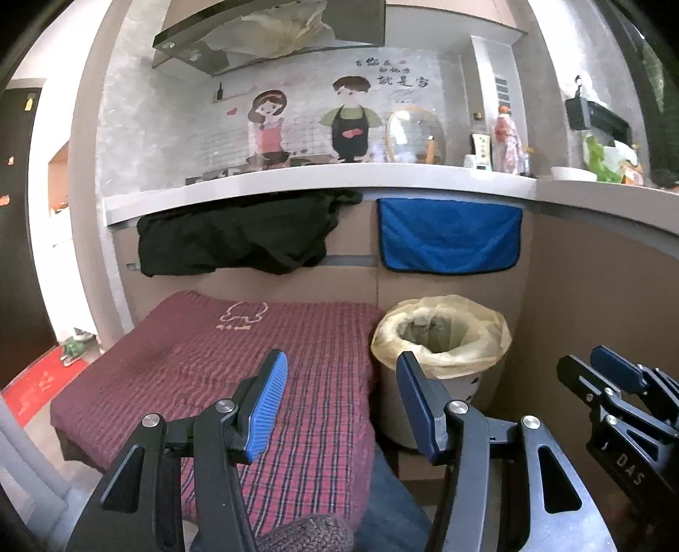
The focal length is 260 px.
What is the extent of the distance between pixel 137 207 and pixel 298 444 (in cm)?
80.5

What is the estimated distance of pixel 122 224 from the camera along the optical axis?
66.4 centimetres

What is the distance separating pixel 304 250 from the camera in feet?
1.88

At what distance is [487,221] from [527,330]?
311 millimetres

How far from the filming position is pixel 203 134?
105.3 cm

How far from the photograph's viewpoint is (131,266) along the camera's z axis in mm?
718

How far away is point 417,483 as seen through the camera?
1.465ft

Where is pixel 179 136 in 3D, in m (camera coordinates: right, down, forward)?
(-0.813, -0.762, 0.972)

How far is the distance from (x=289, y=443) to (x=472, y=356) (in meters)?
0.33

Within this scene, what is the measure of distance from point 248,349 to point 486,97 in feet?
3.79

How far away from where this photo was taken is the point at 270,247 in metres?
0.57

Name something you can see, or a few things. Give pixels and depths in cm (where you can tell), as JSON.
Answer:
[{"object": "red plaid cloth", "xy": [221, 365], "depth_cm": 41.6}, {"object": "blue towel", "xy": [450, 237], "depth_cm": 55.2}, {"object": "yellowish bag", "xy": [441, 335], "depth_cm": 59.1}, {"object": "grey trash bin", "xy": [397, 412]}, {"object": "black garment", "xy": [238, 237], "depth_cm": 59.4}]

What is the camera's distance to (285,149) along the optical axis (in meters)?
1.06

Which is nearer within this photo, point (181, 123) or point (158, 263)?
point (158, 263)

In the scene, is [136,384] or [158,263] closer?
[136,384]

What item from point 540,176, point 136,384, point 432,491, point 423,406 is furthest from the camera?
point 540,176

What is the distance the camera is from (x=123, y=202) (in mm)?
709

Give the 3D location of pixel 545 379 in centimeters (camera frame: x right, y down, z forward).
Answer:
(48.6, 21.9, 45.0)
